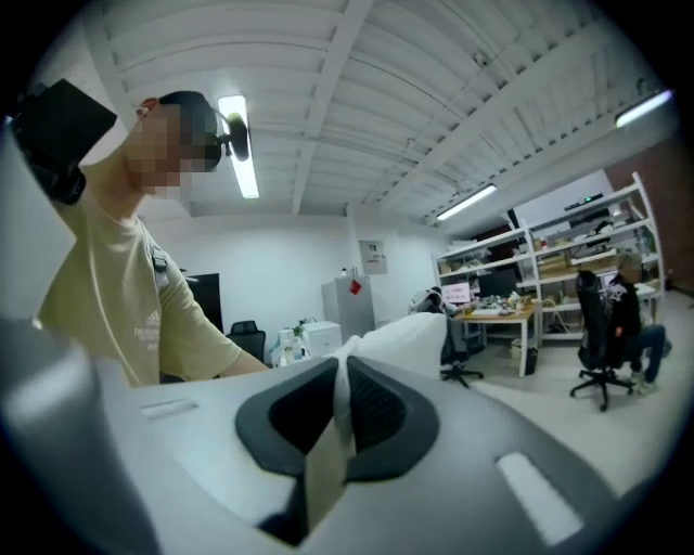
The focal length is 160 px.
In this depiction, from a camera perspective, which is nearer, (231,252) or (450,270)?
(231,252)

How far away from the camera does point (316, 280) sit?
2169 millimetres

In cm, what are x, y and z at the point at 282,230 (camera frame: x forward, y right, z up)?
(215.3, -94.8, 71.2)

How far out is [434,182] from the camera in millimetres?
2161

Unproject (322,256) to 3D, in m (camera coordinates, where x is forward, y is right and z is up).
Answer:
(2.281, -0.378, 0.342)

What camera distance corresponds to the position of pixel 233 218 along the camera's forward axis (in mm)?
1929

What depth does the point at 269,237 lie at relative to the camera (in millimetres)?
2061

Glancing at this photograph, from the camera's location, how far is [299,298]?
203.8 centimetres

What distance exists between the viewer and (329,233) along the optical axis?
2.40 metres

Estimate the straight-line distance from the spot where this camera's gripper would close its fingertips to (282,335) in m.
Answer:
1.35

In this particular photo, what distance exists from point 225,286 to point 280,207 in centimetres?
138.0

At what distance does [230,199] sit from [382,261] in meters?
2.51

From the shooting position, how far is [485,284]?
69.98 inches

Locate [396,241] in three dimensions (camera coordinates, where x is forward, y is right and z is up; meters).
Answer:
(2.691, 0.820, 0.676)

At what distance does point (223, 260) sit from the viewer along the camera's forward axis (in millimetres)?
1772

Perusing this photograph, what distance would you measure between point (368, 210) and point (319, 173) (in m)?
1.03

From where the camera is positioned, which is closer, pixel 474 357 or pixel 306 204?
pixel 474 357

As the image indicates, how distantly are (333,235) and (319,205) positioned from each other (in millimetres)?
688

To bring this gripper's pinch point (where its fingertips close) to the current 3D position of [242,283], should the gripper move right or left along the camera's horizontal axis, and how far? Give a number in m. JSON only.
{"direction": "left", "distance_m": 1.326}

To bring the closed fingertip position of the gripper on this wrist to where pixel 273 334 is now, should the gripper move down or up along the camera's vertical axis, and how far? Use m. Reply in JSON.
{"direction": "down", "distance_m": 0.614}

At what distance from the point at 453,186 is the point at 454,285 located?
5.314ft

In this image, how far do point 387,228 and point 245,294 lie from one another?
240.2 centimetres

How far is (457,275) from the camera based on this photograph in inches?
100.31

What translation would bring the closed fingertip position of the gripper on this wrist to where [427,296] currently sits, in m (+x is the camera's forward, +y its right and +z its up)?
(1.323, 0.749, -0.101)
